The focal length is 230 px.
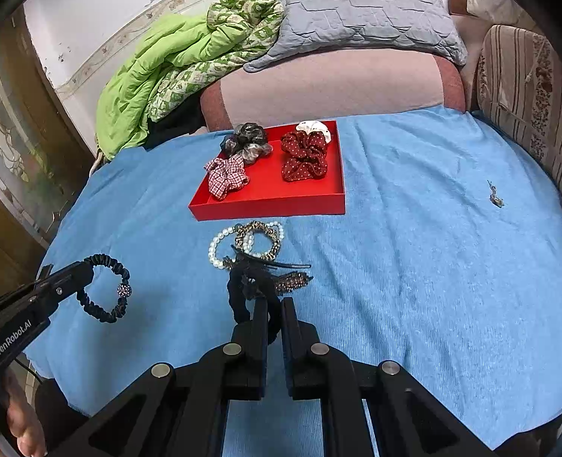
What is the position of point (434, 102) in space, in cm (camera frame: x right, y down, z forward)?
(42.9, -35.7, 46.7)

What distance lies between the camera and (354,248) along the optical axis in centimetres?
26.4

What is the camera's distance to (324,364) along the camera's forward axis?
63 millimetres

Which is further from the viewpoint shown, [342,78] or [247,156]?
[342,78]

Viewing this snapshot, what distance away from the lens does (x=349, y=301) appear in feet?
0.72

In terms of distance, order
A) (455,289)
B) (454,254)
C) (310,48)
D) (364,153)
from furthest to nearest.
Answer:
1. (310,48)
2. (364,153)
3. (454,254)
4. (455,289)

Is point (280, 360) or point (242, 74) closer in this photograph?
point (280, 360)

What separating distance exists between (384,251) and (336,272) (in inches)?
2.53

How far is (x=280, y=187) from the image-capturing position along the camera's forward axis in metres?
0.37

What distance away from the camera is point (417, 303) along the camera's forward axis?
19.8 cm

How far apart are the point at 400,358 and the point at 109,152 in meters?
1.00

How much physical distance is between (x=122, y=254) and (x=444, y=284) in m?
0.50

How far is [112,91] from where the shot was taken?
56.9 cm

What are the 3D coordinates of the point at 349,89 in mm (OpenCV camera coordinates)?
(182, -365, 505)

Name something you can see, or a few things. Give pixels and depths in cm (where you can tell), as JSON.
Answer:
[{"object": "sparkly bead", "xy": [124, 290], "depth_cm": 16.2}, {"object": "small trinket", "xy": [495, 196]}]

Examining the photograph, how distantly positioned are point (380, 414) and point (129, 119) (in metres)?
0.89

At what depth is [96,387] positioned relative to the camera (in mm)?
184

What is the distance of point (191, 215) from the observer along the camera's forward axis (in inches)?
14.91
